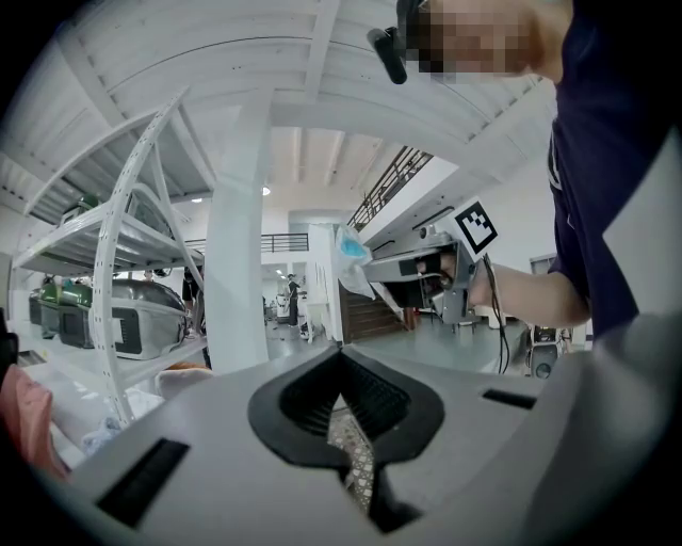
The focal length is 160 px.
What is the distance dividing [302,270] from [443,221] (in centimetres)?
618.5

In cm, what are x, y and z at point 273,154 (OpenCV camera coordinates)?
(-202.9, -355.4, 405.8)

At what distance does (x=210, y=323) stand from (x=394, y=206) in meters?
3.566

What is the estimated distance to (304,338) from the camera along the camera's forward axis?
310.7 centimetres

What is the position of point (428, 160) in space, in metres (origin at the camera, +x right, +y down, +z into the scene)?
(1.480, -1.845, 2.177)

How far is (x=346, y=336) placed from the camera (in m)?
2.650

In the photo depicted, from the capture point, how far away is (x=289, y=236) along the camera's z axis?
6243mm

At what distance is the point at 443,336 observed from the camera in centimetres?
242.0

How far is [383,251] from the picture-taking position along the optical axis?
525.7 cm

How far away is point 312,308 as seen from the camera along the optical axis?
320.7 cm

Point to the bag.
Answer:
(352, 254)

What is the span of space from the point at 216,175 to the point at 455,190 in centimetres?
359.7

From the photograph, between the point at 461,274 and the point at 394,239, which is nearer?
the point at 461,274

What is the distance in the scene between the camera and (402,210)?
3.037 metres

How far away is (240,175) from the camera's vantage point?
0.677 meters

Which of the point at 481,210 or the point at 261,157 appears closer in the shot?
the point at 481,210

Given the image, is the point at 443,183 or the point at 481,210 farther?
the point at 443,183

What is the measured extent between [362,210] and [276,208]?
339.3 centimetres
